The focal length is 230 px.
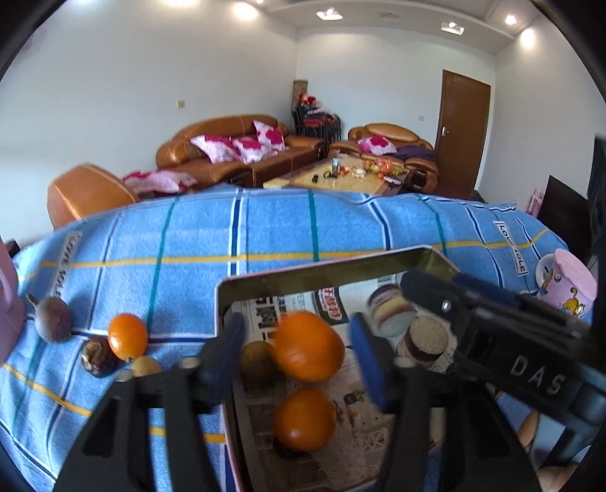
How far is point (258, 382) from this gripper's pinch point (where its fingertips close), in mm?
54

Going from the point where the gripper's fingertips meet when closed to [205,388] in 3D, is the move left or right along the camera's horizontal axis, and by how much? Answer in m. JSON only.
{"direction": "left", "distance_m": 0.029}

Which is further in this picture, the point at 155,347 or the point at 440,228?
the point at 440,228

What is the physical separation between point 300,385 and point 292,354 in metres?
0.05

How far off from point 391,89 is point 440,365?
4.21 meters

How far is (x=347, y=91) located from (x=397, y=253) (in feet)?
13.79

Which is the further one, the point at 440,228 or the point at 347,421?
the point at 440,228

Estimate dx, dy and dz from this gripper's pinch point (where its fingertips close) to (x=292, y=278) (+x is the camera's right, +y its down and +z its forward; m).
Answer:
(-0.003, -0.020, 0.050)

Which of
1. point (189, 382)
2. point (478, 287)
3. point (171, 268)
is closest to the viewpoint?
point (189, 382)

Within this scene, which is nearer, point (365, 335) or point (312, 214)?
point (365, 335)

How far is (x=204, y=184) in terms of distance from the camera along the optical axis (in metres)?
1.57

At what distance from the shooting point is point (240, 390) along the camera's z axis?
0.13 m

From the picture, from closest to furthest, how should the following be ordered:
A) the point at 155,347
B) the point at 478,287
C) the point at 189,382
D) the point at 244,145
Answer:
1. the point at 189,382
2. the point at 478,287
3. the point at 155,347
4. the point at 244,145

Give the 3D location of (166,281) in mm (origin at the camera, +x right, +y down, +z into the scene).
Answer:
(-122, 21, 193)

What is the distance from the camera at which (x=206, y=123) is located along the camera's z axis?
2.04 m

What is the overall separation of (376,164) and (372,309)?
1829mm

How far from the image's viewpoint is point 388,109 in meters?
3.05

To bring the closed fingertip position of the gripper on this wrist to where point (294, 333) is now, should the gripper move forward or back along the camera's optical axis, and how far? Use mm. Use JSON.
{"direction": "back", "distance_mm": 19}

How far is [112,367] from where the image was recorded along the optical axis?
0.13 m

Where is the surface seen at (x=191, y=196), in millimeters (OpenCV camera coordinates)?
(-122, -72, 244)

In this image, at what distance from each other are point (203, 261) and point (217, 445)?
6.26 inches

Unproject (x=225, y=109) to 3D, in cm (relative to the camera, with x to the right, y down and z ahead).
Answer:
(-89.8, -189.3, 240.3)

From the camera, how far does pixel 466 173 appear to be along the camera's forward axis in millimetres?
2964

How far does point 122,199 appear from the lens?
0.72 metres

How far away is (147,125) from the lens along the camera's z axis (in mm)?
1636

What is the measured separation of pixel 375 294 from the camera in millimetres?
174

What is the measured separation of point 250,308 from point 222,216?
0.10 metres
